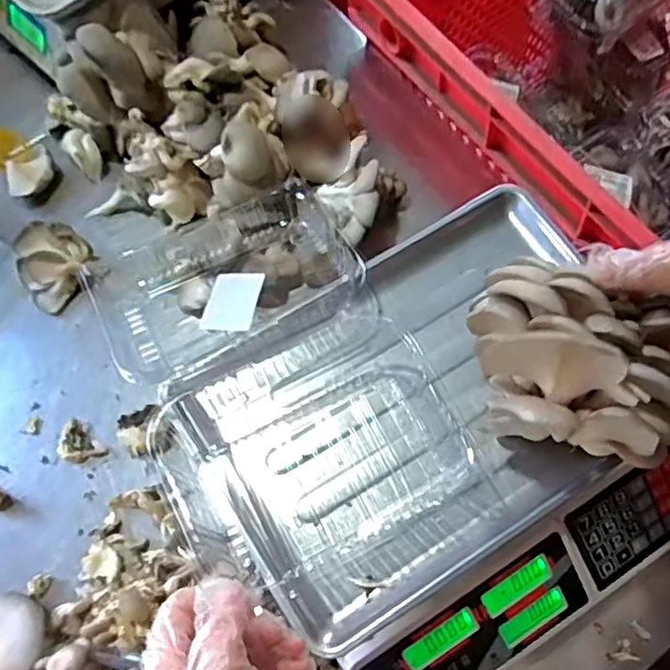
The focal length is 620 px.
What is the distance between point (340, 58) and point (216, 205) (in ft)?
0.846

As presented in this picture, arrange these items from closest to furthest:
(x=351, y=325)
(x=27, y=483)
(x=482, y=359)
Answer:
(x=482, y=359), (x=351, y=325), (x=27, y=483)

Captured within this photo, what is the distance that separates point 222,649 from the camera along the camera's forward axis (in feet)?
0.996

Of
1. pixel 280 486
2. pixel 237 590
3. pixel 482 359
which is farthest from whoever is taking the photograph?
pixel 280 486

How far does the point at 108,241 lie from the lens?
68.5 cm

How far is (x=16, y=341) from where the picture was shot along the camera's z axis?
657 millimetres

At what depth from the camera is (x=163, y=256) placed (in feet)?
2.117

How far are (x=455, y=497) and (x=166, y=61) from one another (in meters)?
0.538

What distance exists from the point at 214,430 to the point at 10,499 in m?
0.244

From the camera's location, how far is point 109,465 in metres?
0.585

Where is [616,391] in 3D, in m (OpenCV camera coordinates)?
(0.172, 0.036, 0.354)

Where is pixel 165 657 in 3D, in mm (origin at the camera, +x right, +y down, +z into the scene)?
(-90, 175, 320)

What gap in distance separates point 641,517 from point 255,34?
0.631m

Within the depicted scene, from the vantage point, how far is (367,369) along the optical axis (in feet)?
1.586

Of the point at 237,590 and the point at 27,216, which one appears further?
the point at 27,216

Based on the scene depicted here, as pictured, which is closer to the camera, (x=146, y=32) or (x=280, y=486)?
(x=280, y=486)

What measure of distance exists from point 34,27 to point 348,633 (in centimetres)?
67.7

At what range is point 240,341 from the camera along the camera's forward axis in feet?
1.593

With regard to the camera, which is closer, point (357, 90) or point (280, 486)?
point (280, 486)

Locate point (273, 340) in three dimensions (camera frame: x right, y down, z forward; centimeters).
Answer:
(-4.3, 1.0, 48.6)

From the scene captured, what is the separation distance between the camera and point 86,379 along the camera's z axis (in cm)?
62.3

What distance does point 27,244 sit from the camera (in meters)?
0.647

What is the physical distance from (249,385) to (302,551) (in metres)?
0.138
